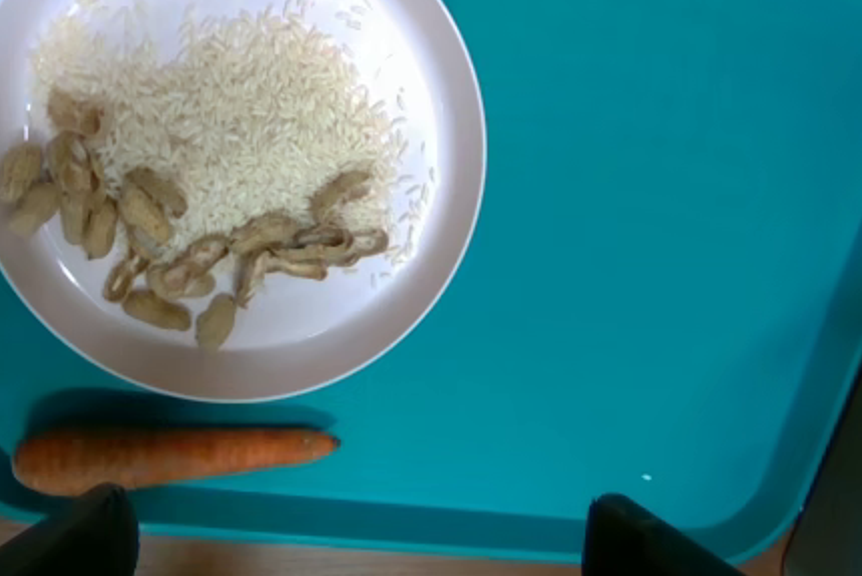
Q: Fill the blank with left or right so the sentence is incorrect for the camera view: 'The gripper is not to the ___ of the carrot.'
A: Right.
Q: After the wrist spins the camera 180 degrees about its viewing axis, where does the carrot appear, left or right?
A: Right.
